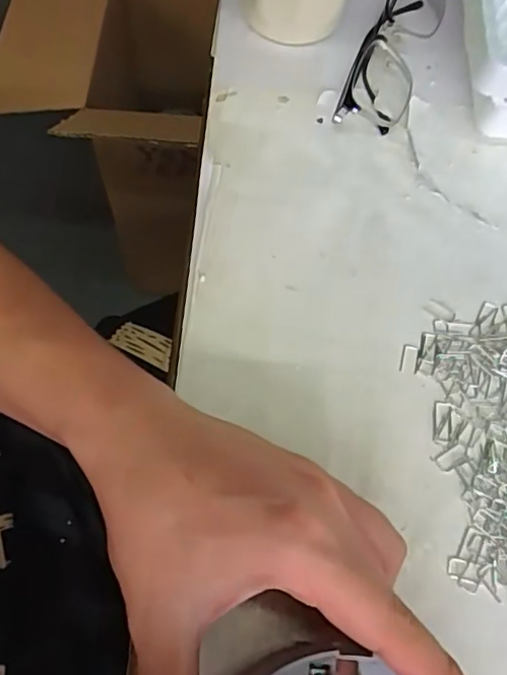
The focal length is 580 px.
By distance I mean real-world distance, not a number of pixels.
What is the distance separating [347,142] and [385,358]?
5.46 inches

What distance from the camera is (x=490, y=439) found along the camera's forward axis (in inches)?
11.28

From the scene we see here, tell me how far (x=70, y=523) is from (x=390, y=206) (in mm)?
290

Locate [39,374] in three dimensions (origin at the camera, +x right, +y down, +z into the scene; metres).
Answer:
(-0.091, 0.015, 0.248)

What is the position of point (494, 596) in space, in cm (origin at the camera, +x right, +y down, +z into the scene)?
(10.5, 11.3, 25.9)

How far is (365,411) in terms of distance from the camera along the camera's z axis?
28.8 centimetres

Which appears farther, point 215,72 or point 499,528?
point 215,72

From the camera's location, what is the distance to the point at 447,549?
0.872ft

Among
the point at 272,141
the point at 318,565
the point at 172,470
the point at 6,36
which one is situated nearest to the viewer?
the point at 318,565

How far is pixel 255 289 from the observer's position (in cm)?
31.0

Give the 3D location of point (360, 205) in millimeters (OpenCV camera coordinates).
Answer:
(61, -76, 334)

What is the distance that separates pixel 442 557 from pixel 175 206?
0.662m

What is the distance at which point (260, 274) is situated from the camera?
31.4 centimetres

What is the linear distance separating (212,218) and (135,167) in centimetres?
53.5

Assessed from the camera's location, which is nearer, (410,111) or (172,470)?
(172,470)

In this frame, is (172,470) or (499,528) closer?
(172,470)

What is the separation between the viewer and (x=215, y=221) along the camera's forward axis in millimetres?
323

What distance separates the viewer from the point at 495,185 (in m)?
0.347

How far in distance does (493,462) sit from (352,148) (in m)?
0.194

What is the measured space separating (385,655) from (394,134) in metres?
0.279

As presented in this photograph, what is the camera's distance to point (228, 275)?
311 millimetres

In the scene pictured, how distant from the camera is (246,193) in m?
0.331

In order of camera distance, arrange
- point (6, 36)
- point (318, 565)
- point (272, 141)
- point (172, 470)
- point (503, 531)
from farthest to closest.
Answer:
point (6, 36) > point (272, 141) > point (503, 531) > point (172, 470) > point (318, 565)
